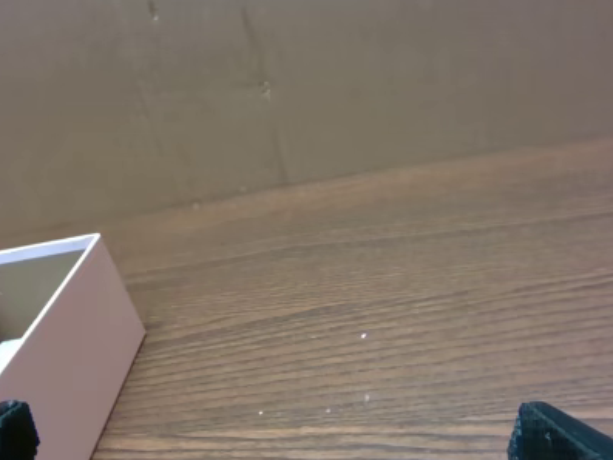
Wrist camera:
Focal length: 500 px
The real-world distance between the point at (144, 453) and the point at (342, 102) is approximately 41.5 cm.
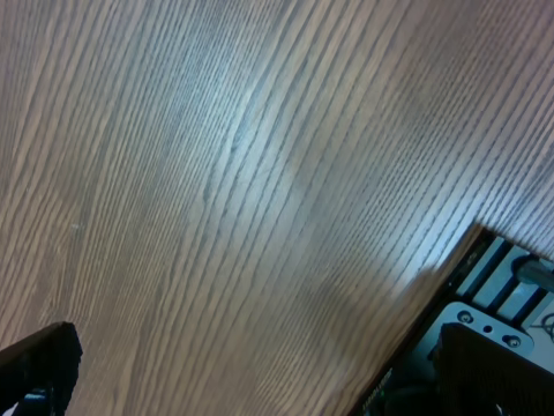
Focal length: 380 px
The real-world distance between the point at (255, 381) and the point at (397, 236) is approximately 18.6 cm.
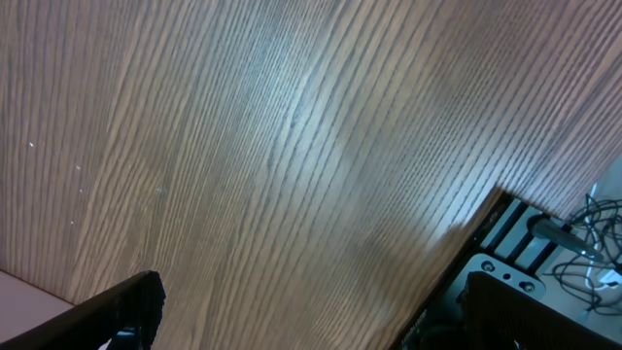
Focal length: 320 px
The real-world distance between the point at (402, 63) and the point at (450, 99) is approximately 5.0 cm.
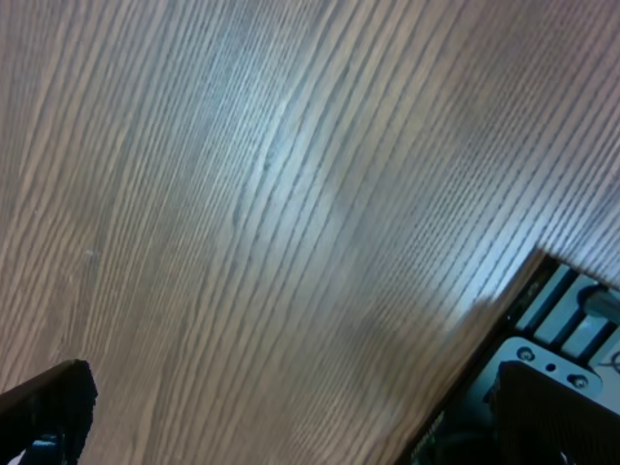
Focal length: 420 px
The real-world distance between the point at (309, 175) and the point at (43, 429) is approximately 23.0 cm.
